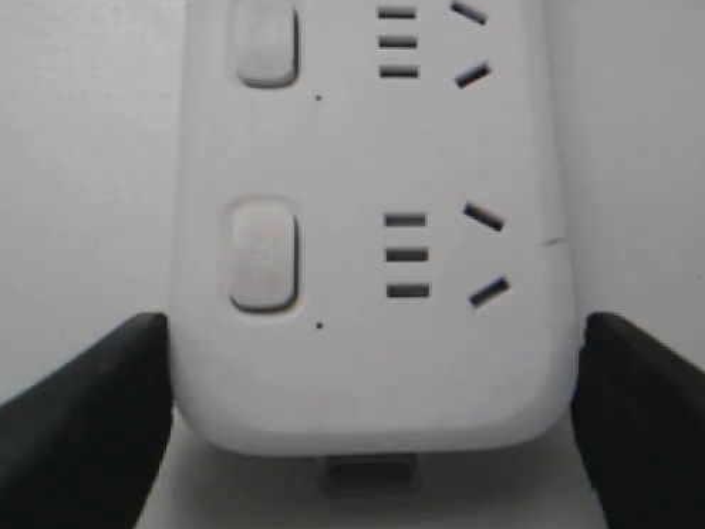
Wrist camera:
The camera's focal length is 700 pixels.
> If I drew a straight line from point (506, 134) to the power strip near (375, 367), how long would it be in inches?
2.0 inches
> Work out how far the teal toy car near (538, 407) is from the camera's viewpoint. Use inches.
I don't see the teal toy car anywhere in the frame.
